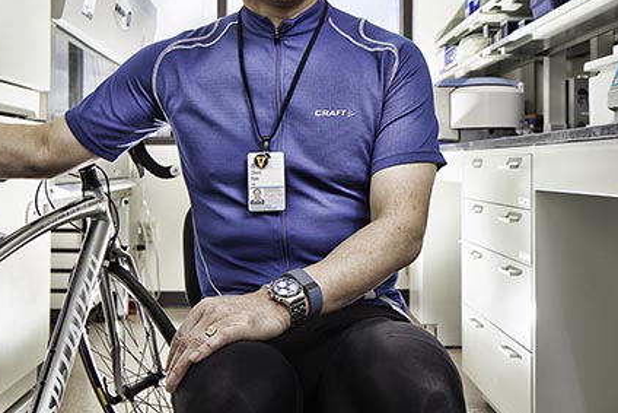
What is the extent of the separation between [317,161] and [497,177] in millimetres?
1489

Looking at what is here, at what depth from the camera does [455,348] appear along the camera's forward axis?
3730 mm

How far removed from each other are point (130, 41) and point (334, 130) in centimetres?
294

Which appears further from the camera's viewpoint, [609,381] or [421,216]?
[609,381]

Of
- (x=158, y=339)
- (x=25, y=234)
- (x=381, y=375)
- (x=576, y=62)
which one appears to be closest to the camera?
(x=381, y=375)

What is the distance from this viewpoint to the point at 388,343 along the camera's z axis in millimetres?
938

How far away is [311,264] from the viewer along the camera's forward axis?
110cm

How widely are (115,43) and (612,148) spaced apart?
2466 millimetres

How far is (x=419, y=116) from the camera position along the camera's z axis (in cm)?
116

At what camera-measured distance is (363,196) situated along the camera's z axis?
1.16 metres

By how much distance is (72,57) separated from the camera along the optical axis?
3.12 m

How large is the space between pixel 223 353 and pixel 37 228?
0.56 m

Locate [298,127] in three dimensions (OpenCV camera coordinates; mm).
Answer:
(-15, -109, 1147)

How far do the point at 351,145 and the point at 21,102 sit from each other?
1.57 metres

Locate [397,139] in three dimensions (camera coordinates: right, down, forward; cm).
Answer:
(12, -9, 113)

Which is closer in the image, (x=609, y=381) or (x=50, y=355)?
(x=50, y=355)

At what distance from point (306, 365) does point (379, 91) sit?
0.39 meters

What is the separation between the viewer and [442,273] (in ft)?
12.3

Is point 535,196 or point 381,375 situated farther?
point 535,196

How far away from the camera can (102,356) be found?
1846 millimetres

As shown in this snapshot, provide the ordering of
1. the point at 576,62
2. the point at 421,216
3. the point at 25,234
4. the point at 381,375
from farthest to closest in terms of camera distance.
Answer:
the point at 576,62
the point at 25,234
the point at 421,216
the point at 381,375

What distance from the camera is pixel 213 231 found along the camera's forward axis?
45.9 inches

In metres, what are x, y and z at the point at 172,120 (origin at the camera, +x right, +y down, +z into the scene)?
(-0.20, -0.12, 1.20)
